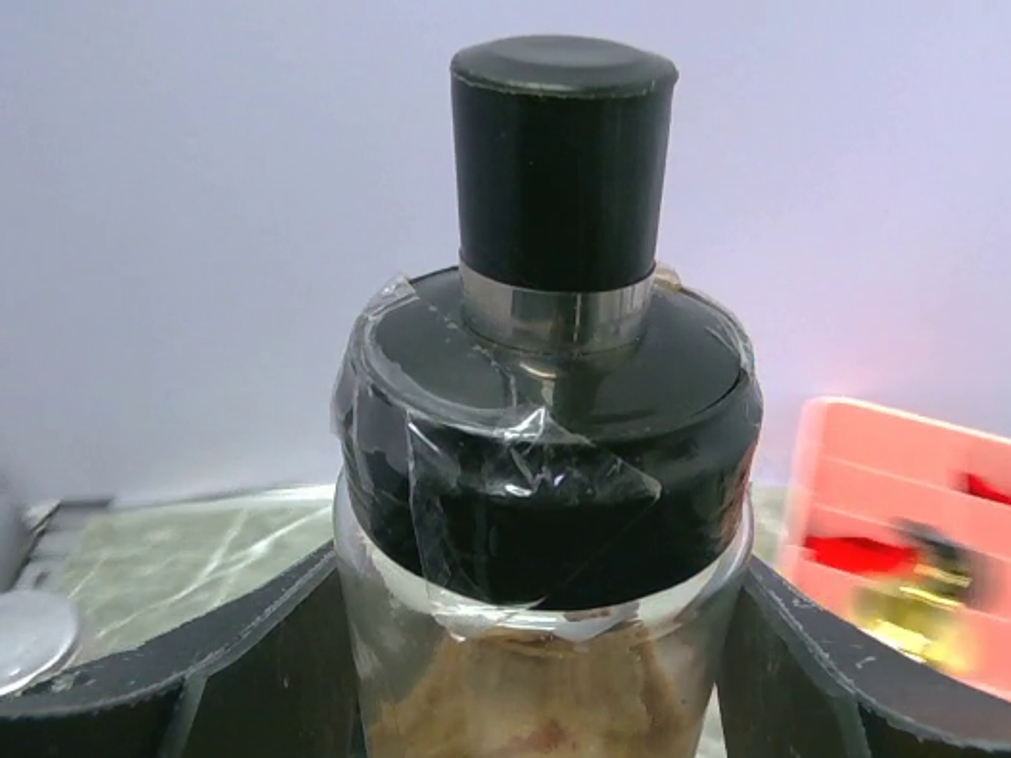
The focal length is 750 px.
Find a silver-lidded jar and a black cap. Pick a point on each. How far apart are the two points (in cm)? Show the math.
Silver-lidded jar: at (549, 403), depth: about 8.8 cm
Black cap: at (563, 119), depth: about 7.7 cm
Offset in the image plane: about 2.9 cm
Depth offset = 8.8 - 7.7 = 1.1 cm
Straight-line distance = sqrt(offset in the image plane^2 + depth offset^2) = sqrt(2.9^2 + 1.1^2) = 3.1 cm
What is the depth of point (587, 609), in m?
0.10
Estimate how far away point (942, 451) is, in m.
0.60
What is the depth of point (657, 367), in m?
0.10
